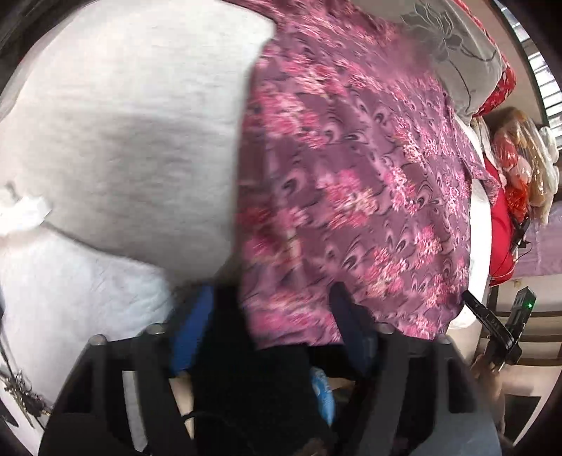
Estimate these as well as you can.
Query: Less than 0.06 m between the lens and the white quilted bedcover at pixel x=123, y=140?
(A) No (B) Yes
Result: (A) No
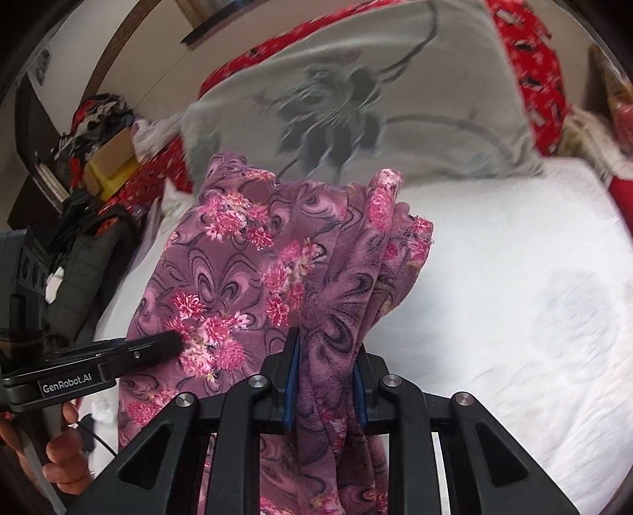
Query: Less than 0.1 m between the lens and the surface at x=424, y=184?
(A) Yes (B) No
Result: (B) No
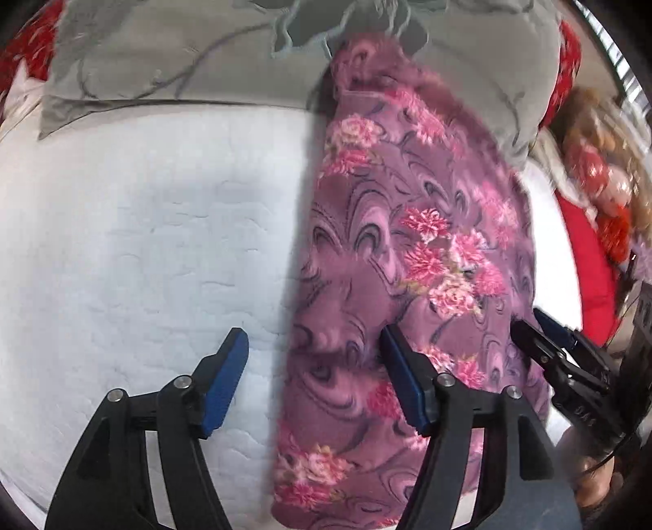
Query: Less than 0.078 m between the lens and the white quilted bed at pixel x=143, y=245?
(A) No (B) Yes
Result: (A) No
